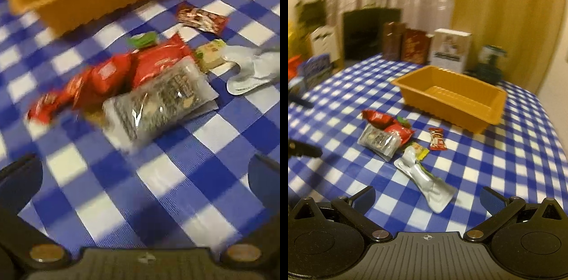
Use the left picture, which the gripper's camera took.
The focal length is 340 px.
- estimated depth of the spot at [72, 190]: 25.6 cm
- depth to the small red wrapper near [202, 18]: 31.5 cm
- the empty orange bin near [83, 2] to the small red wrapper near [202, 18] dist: 12.6 cm
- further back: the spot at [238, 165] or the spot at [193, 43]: The spot at [193, 43]
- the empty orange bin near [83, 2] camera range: 32.7 cm
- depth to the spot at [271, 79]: 26.5 cm
